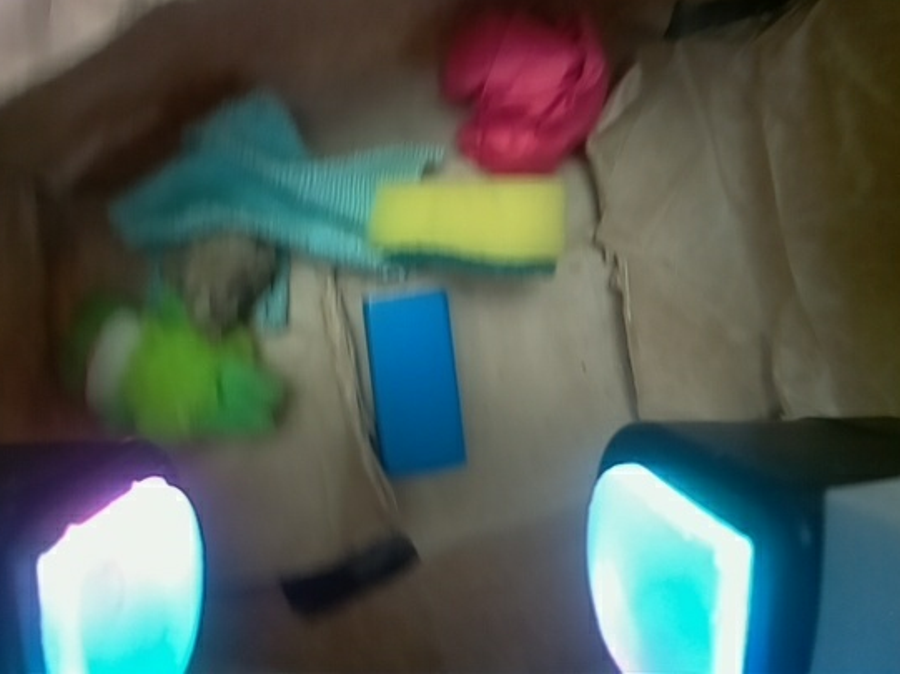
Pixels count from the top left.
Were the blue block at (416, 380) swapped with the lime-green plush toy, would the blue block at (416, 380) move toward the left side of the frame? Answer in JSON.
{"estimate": "yes"}

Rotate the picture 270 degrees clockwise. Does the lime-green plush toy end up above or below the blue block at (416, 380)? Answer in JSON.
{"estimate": "below"}

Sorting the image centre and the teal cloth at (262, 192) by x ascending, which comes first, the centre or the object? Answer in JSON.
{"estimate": "the object"}

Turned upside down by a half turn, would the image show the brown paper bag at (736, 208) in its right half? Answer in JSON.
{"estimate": "no"}

